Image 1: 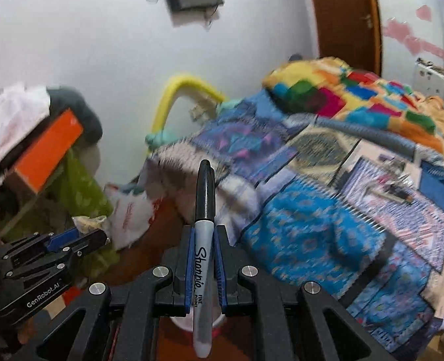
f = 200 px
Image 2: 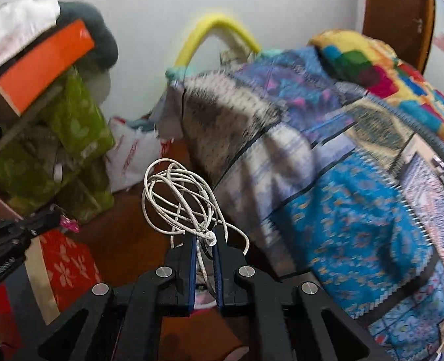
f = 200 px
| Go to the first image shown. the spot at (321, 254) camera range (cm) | 32.3 |
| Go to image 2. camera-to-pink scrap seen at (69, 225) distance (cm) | 16.7 |
